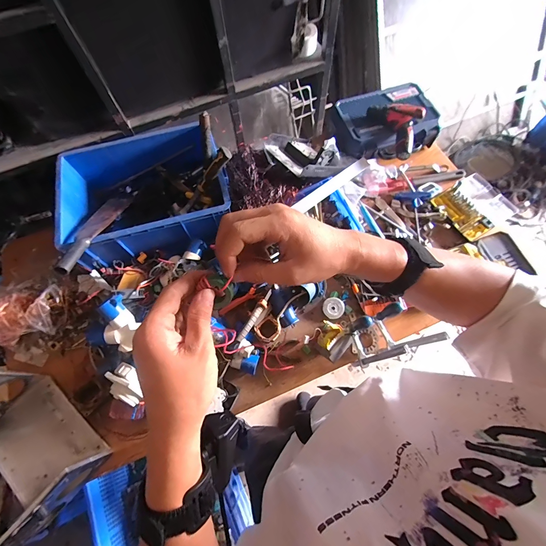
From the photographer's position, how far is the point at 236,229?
234mm

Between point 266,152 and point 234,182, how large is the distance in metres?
0.16

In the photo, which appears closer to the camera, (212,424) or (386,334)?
(212,424)

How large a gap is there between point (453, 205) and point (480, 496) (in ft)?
3.27

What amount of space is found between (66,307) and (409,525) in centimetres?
97.0

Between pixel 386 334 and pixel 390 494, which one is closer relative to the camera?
pixel 390 494

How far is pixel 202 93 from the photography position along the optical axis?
97.7cm

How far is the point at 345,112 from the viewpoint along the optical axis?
1.05m

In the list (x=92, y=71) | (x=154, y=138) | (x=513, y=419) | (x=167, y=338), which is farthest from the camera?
(x=154, y=138)

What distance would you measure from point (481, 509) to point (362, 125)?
3.668 feet

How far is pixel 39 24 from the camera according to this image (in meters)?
0.63

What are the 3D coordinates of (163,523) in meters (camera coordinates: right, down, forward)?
(-0.079, 0.180, 0.204)

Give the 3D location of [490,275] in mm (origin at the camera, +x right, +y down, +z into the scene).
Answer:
(240, 2, 314)

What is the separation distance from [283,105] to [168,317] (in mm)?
1431

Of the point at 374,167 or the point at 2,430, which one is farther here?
the point at 374,167

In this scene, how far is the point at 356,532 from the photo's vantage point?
0.786 ft

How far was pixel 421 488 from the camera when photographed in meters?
0.24

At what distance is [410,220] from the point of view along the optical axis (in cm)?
96.5

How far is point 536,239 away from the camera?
206.9 centimetres

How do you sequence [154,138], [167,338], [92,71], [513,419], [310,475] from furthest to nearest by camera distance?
[154,138]
[92,71]
[310,475]
[513,419]
[167,338]

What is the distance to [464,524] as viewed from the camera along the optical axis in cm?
19.7

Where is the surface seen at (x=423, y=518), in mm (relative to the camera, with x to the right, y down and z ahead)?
(117, 191, 221)

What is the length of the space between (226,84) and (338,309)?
83.6 cm
